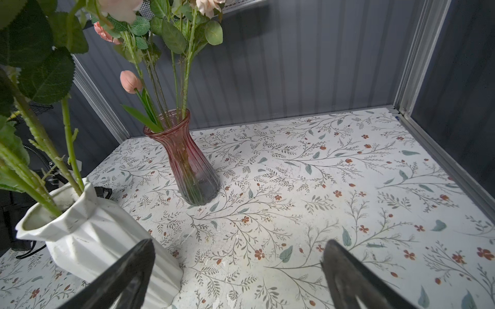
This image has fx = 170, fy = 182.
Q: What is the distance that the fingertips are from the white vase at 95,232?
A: 19.3 cm
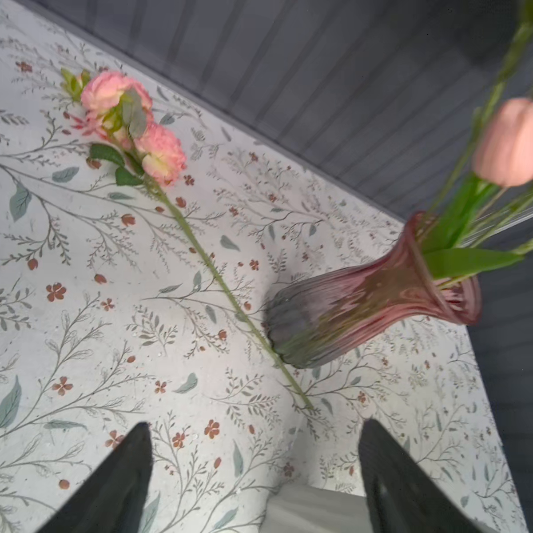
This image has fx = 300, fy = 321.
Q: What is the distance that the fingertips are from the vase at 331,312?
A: 23.2 cm
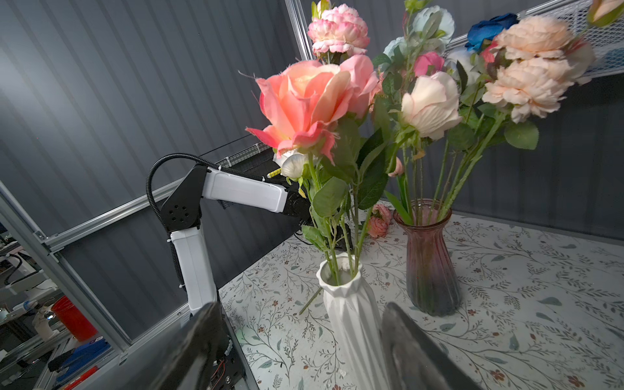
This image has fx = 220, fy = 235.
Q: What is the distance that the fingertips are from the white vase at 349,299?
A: 24.4 cm
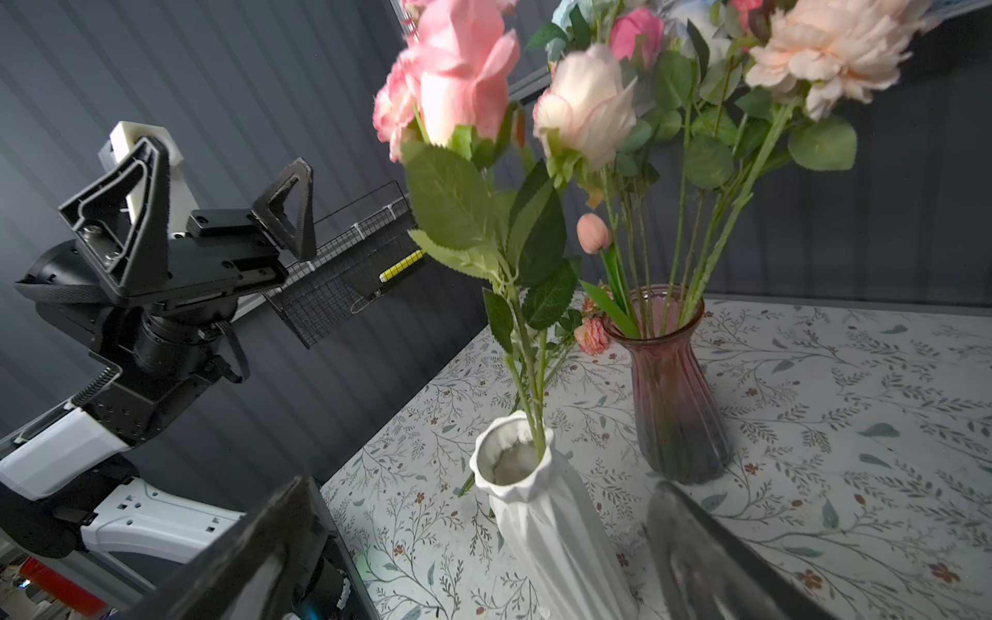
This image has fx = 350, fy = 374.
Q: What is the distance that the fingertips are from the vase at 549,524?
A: 19.8 cm
